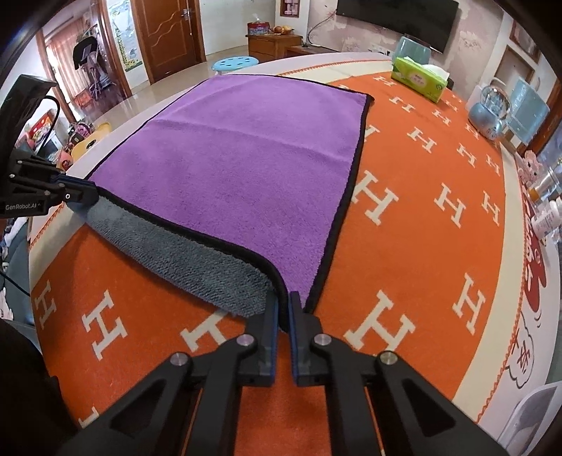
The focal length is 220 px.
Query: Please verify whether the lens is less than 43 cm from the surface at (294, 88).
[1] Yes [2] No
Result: 1
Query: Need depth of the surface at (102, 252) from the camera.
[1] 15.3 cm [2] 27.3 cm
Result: 1
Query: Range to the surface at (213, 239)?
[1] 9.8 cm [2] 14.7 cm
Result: 2
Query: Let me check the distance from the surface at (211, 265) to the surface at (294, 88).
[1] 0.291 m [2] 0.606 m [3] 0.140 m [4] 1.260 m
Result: 1
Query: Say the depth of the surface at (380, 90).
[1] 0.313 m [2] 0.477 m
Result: 1
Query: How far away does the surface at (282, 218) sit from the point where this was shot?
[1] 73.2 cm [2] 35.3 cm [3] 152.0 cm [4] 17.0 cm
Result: 4
